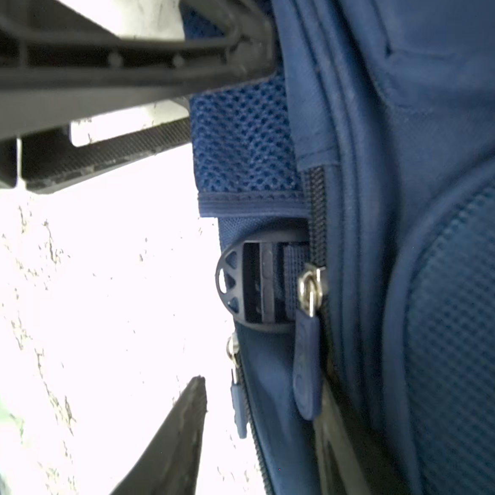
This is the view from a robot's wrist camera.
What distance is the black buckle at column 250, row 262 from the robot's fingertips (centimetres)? roughly 4.3 cm
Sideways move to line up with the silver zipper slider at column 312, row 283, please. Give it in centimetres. Roughly 1.4 cm right.
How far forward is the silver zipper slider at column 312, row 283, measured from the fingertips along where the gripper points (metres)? 0.009 m or so.
